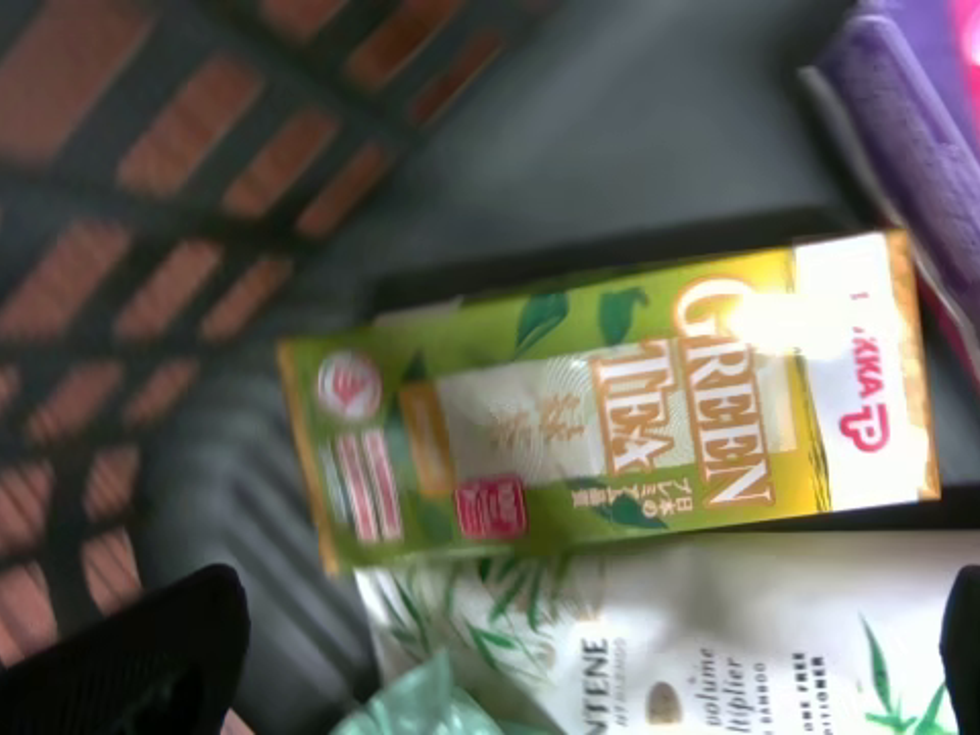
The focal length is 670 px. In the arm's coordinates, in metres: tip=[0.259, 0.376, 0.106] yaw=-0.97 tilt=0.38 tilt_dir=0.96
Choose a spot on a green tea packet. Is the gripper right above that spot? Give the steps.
Green tea packet: at (687, 397)
Going straight down, the gripper lands at: (608, 512)
Gap right in the image: about 0.016 m
Gap up in the image: about 0.024 m
Image right, in the arm's axes = (cos(yaw), sin(yaw)) = (cos(-0.97), sin(-0.97)) = (0.565, -0.825)
Image up, in the arm's axes = (-sin(yaw), cos(yaw)) = (0.825, 0.565)
Move = gap right * image right + gap up * image up = 0.016 * (0.565, -0.825) + 0.024 * (0.825, 0.565) = (0.029, 0.000) m
New position = tip + move = (0.259, 0.376) + (0.029, 0.000) = (0.288, 0.376) m
Distance to move = sqrt(0.029^2 + 0.000^2) = 0.029 m
Lined up (within 0.02 m)? 0.029 >= 0.02, so no
